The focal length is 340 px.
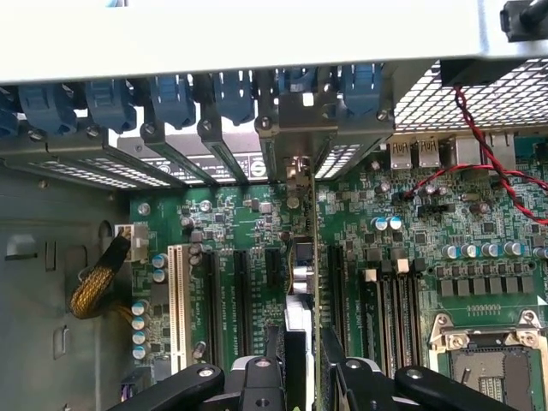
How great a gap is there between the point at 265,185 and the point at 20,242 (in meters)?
0.136

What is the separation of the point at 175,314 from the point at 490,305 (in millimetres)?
203

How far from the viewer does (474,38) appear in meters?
0.075

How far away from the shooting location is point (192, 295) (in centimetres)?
22.1

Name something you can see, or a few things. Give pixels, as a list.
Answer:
- gpu (301, 278)

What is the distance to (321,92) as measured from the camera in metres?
0.116

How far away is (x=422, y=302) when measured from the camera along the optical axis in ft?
0.718

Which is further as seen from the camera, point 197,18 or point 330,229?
point 330,229

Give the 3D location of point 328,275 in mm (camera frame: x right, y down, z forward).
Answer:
(36, 43, 220)

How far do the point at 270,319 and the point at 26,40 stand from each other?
0.190m

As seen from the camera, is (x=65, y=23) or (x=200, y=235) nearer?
(x=65, y=23)

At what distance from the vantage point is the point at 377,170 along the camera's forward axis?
8.82 inches

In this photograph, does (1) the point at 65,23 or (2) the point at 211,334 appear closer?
(1) the point at 65,23

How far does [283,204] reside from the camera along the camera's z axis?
22.5 cm

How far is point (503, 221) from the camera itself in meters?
0.222

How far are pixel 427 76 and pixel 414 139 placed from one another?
0.088 meters

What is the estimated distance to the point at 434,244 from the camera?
221 millimetres

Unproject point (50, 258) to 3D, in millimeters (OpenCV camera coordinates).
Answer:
(-106, 23, 159)
